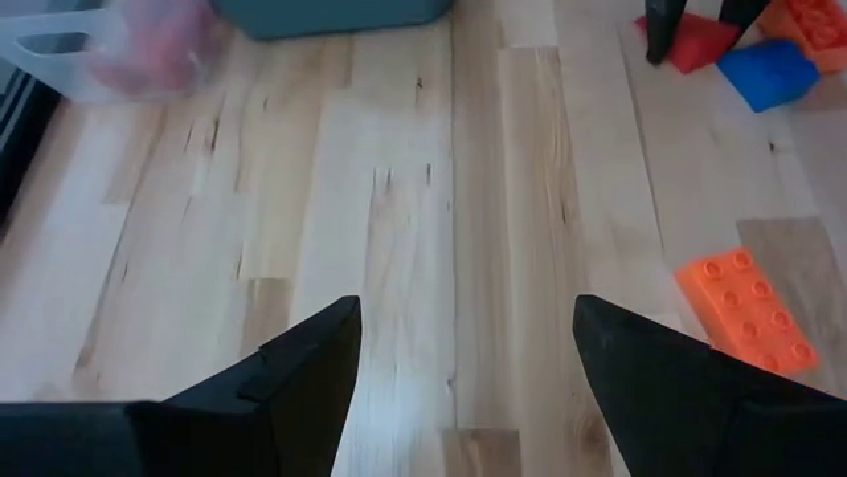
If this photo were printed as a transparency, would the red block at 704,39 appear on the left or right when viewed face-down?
left

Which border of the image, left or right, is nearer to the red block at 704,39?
right

